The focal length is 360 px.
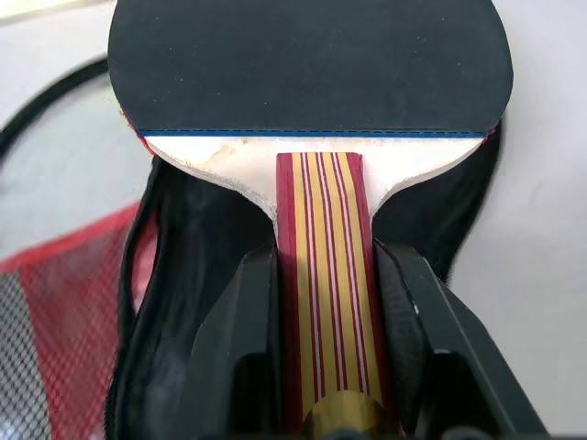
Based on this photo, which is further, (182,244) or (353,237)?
(182,244)

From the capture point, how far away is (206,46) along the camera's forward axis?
12.2 cm

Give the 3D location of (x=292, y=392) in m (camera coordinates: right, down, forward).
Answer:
(0.001, 0.033, 0.069)

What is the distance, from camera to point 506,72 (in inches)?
4.77

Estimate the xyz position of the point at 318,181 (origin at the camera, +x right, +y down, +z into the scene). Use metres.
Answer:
(0.008, -0.011, 0.099)

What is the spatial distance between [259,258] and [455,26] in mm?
111

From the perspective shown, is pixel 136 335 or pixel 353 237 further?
pixel 136 335

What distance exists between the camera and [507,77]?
12.1 cm

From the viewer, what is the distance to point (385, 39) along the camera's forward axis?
0.125 m

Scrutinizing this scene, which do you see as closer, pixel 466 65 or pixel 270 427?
pixel 270 427

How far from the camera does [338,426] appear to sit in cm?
6.2

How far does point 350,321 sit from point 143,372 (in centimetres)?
11.5

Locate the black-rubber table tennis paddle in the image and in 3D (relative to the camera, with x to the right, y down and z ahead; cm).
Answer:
(308, 69), at (0.7, -5.0, 12.0)

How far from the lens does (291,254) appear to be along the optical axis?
0.084 metres

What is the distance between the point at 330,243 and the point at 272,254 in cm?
1.4

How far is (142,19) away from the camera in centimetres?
12.5

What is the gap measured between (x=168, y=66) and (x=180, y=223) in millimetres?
82

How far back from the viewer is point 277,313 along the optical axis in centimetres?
7.1
